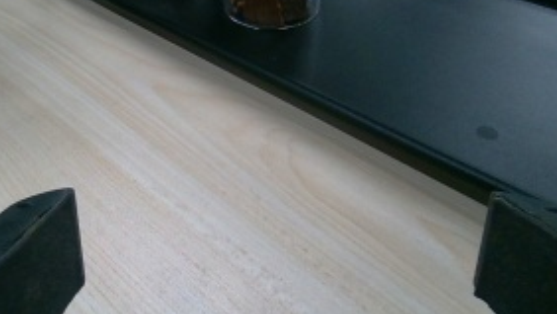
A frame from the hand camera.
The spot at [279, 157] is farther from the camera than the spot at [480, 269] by 11 centimeters.
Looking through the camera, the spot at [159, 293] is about 15 centimeters away.
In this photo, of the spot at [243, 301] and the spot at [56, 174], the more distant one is the spot at [56, 174].
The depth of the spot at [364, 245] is 18 centimeters.
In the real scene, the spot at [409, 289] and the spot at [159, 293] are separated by 9 centimeters, point to point.
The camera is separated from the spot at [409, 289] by 16 centimeters.
